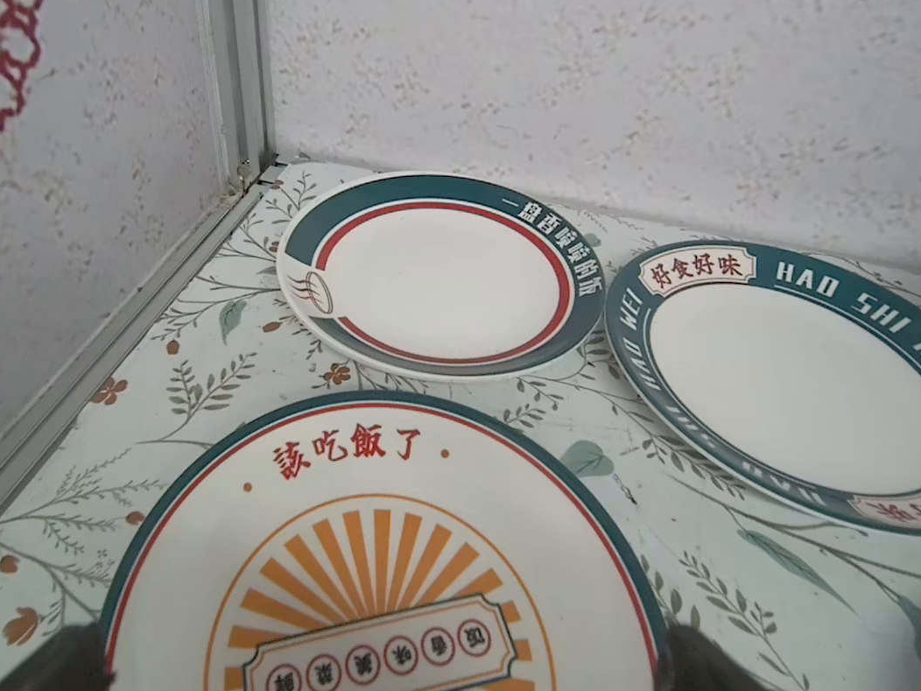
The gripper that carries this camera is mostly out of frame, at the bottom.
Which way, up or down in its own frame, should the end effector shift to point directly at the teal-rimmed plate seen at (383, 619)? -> Down
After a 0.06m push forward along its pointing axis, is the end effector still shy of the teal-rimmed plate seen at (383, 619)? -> Yep
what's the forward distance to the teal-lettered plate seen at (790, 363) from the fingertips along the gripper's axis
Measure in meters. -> Approx. 0.197m
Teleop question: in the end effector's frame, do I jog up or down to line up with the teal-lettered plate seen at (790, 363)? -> Down
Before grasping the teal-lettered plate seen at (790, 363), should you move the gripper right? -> Yep
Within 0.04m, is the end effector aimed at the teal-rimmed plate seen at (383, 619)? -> Nope
